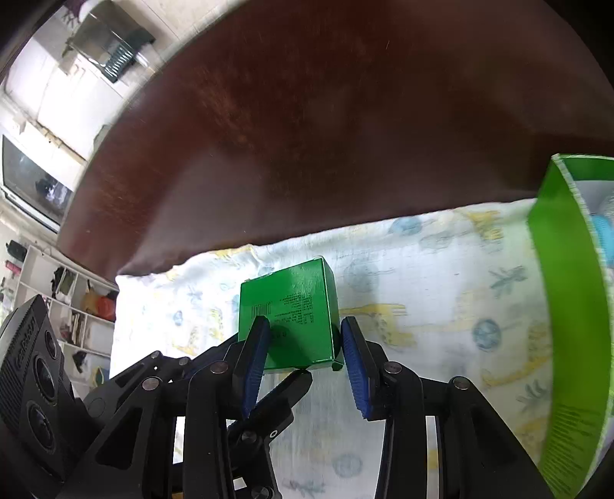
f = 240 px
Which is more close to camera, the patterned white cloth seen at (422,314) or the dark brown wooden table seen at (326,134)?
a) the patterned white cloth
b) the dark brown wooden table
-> b)
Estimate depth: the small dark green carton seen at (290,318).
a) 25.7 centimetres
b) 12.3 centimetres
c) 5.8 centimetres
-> b)
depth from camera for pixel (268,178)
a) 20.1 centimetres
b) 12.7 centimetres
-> b)
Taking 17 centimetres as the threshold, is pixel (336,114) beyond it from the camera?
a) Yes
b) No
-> b)
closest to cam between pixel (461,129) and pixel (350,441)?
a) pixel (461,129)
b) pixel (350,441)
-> a)
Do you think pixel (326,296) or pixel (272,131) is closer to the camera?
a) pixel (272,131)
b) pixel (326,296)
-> a)
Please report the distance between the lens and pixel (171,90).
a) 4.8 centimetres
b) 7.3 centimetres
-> b)
